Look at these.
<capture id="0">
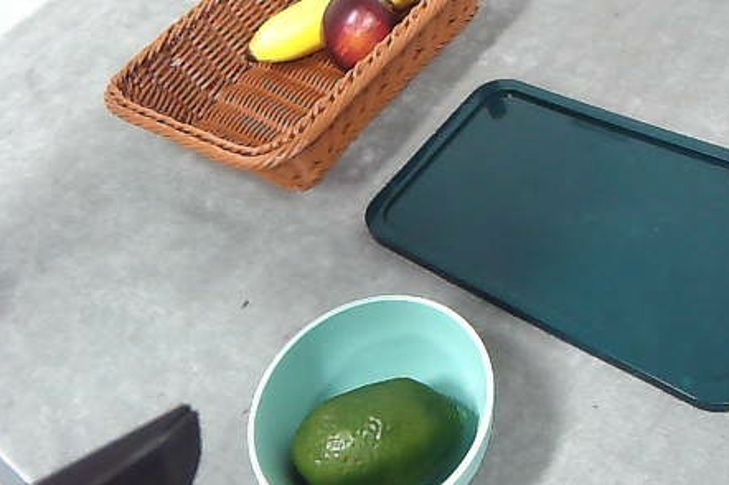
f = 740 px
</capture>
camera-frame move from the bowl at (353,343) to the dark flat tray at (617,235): 5.9 in right, 2.3 in up and 1.8 in forward
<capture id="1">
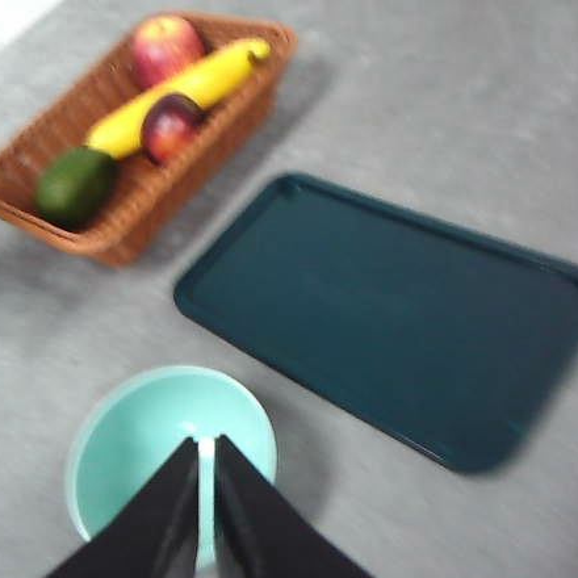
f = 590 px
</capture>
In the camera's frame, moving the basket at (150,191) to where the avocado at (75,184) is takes 2.7 in left, 0.6 in up and 2.0 in forward.
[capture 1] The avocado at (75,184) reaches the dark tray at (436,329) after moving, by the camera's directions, 10.4 in right, 4.8 in down and 4.8 in back.
